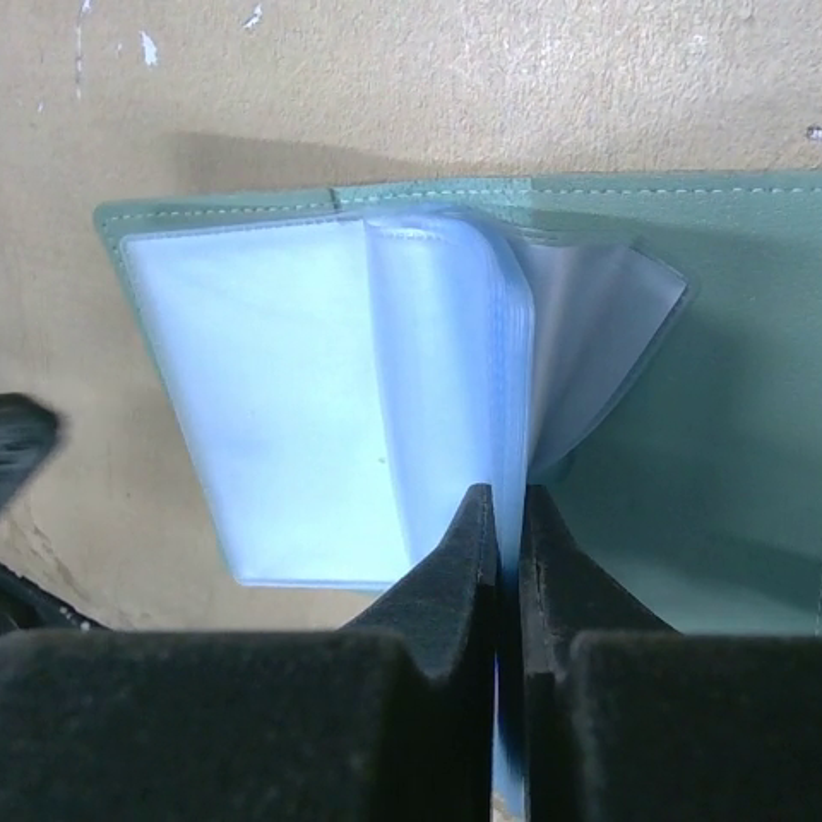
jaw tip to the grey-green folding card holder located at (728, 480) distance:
0.043 m
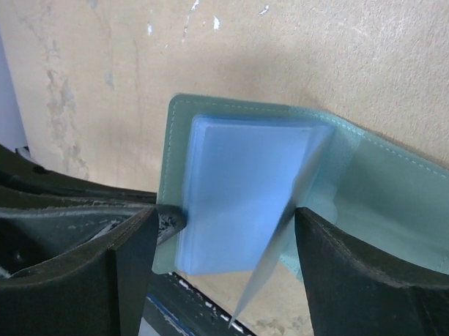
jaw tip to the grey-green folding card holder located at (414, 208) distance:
0.087 m
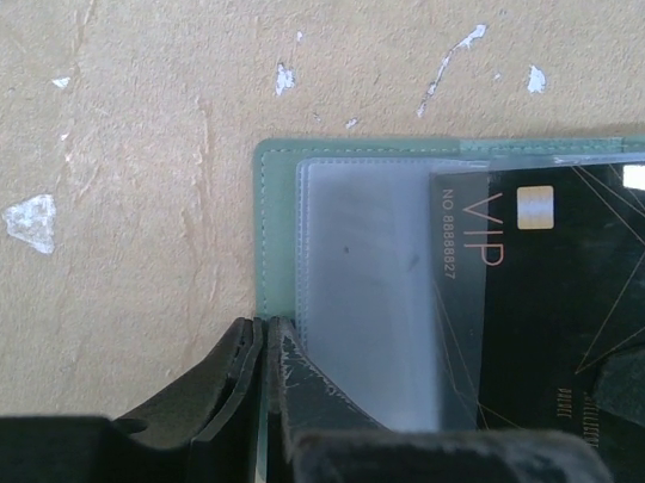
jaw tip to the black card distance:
0.083 m
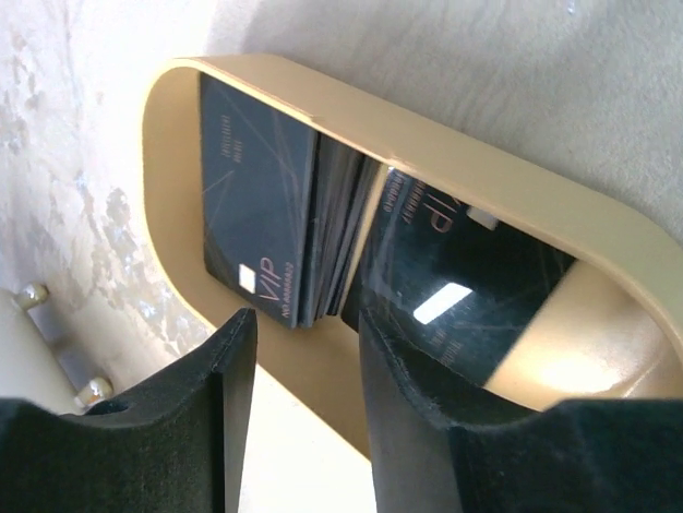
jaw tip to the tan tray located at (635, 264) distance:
0.089 m
